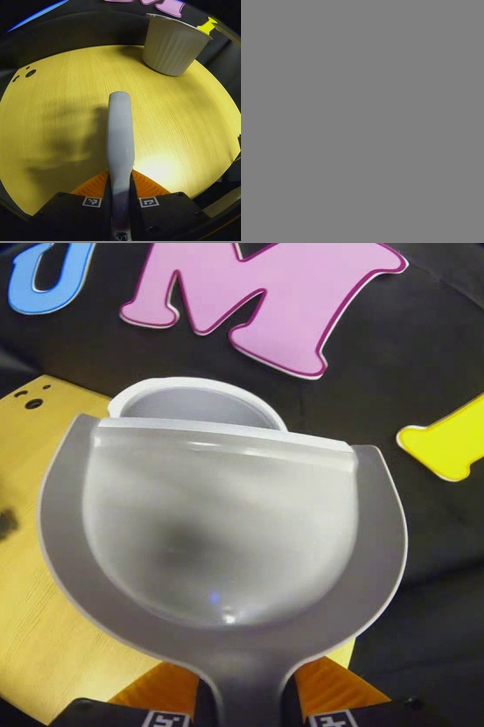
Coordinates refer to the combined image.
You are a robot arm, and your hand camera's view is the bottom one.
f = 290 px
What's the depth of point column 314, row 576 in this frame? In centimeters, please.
~15.9 cm.
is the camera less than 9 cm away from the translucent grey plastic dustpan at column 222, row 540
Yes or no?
No.
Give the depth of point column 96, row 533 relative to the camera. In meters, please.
~0.149 m.
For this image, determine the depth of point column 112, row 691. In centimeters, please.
~28.4 cm.
